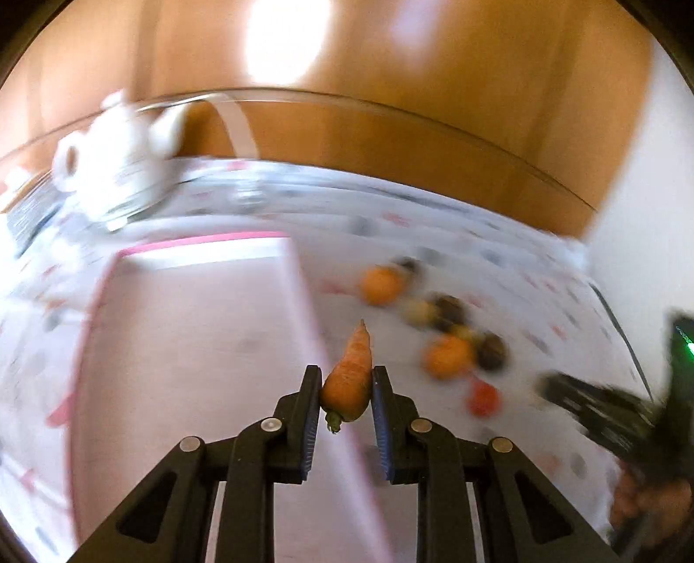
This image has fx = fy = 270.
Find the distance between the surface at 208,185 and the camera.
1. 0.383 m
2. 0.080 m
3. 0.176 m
1
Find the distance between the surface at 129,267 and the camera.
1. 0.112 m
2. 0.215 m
2
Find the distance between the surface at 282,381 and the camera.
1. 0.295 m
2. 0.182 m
2
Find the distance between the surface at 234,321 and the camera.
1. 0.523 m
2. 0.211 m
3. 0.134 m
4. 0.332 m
2
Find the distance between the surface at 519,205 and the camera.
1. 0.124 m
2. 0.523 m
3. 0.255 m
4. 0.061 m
2
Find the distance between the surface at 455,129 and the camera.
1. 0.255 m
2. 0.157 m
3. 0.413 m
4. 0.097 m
3
